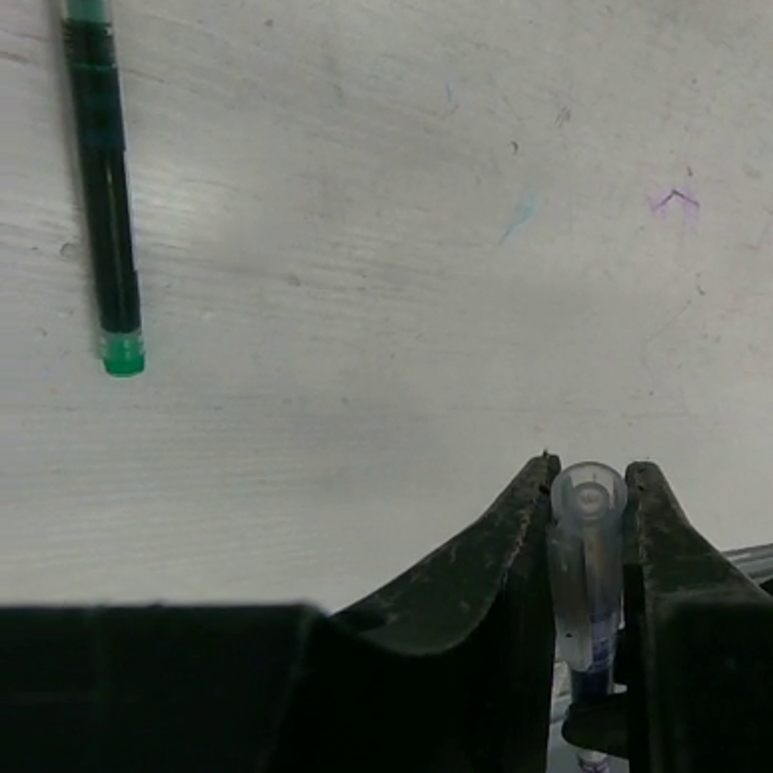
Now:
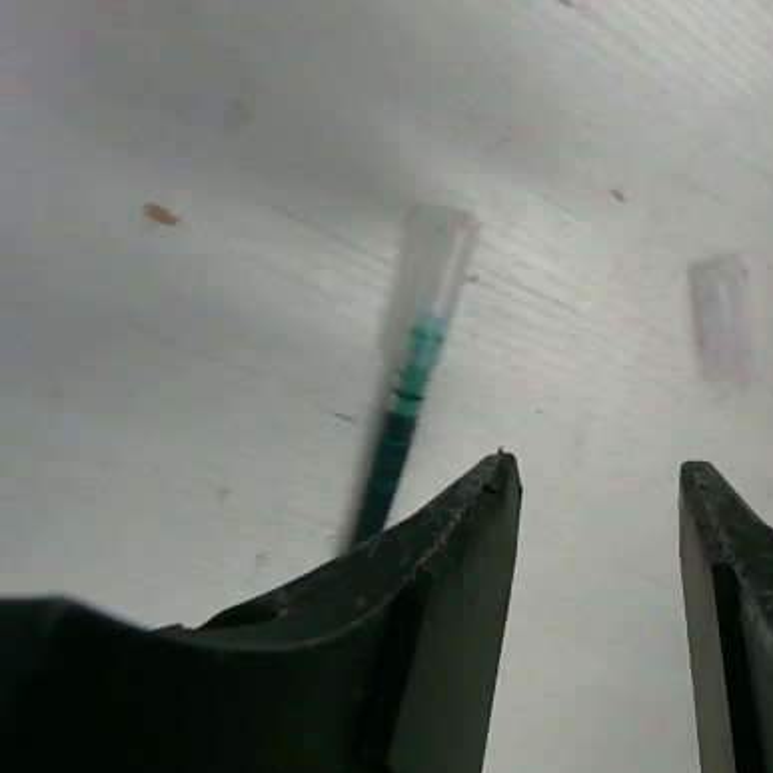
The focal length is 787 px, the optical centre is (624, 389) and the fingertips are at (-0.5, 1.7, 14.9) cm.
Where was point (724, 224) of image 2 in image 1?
out of view
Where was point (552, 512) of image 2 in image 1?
[336, 171]
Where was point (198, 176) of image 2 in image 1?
out of view
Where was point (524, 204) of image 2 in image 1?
out of view
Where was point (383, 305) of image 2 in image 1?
out of view
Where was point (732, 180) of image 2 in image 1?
out of view
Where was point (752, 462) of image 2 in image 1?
[533, 72]
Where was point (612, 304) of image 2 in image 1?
out of view
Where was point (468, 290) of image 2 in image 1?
out of view
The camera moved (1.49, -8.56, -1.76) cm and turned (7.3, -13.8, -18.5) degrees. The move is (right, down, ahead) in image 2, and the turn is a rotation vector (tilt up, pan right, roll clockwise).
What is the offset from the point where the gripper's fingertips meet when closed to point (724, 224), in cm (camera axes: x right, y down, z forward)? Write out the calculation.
Match in image 1: out of view, so can't triangulate
Estimated depth ≈ 21.4 cm
Right of the camera = (x - centre x) × depth / focal length = (724 - 624) × 21.4 / 787 = 2.7 cm
Down from the camera = (y - centre y) × depth / focal length = (224 - 389) × 21.4 / 787 = -4.5 cm
Offset = (right, down, depth) - fingertips = (2.7, -4.5, 21.4) - (-0.5, 1.7, 14.9) = (3.2, -6.2, 6.5) cm
Would closing now pinch that exact spot? no
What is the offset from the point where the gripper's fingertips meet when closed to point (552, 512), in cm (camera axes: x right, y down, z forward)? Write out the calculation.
Match in image 1: (336, 171)
Lens distortion: small
Corrected for the turn = (336, 171) rotated by (-7.3, 13.8, 18.5) degrees = (601, 238)
Parallax in y = 238 - 512 = -274 px
Pixels from centre = 238 - 389 = -151 px
Depth = (focal length × move down - pixels from centre × move ahead) / parallax = (787 × (-8.56) - (-151) × (-1.76)) / (-274) = (-6736.72 - 265.76) / (-274) = -7002.48 / (-274) = 25.6 cm
Right of the camera = (x - centre x) × depth / focal length = (552 - 624) × 25.6 / 787 = -2.3 cm
Down from the camera = (y - centre y) × depth / focal length = (512 - 389) × 25.6 / 787 = 4.0 cm
Offset = (right, down, depth) - fingertips = (-2.3, 4.0, 25.6) - (-0.5, 1.7, 14.9) = (-1.8, 2.3, 10.7) cm
Would closing now pinch that exact spot? no
